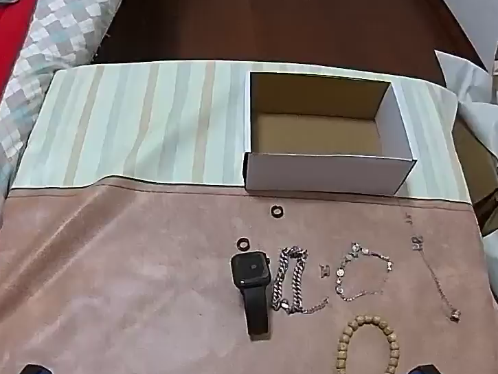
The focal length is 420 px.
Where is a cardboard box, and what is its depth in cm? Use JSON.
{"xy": [321, 133], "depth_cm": 50.5}
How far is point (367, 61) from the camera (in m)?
1.193
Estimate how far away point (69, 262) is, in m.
0.431
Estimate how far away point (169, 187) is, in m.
0.471
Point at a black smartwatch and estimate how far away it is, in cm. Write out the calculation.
Location: (249, 266)
Opposite edges: (248, 252), (257, 335)
Span in the image = sqrt((257 - 248)^2 + (335 - 252)^2) = 83 px
Actual span: about 7.7 cm
Depth = focal length * actual span / span in the image = 420 * 7.7 / 83 = 39.0 cm
